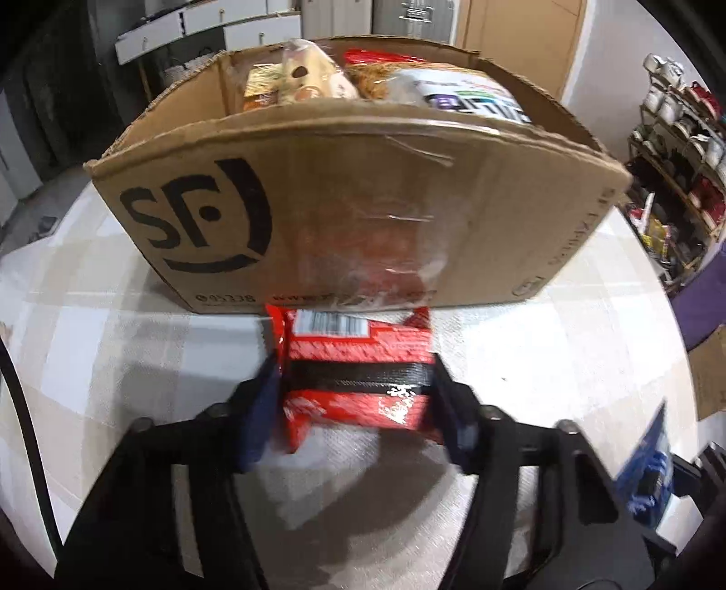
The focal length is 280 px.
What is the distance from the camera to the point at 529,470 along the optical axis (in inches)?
3.36

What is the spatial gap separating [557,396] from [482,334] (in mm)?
53

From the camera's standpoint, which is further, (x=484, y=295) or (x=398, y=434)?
(x=484, y=295)

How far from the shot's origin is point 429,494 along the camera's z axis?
0.089 meters

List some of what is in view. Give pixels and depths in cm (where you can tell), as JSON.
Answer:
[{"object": "cardboard box", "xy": [363, 190]}, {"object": "red snack pack", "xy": [359, 362], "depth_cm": 9.6}, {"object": "checked tablecloth", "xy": [567, 354], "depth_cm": 11.2}]

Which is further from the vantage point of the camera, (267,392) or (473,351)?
(473,351)

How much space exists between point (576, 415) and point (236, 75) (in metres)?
0.315

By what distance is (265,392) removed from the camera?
3.32 inches

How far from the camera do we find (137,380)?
11.7cm

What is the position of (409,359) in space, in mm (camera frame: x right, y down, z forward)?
(19, 27, 97)

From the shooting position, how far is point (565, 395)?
3.92 inches

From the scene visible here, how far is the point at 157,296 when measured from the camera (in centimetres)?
14.4

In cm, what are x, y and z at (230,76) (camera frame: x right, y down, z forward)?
(-9.8, -16.3, 15.8)

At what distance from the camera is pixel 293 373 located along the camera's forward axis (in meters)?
0.094

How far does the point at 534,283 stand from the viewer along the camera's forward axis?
0.398ft

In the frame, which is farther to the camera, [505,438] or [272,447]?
[272,447]

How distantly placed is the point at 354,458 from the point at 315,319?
0.061m

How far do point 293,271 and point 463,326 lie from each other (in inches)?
3.20
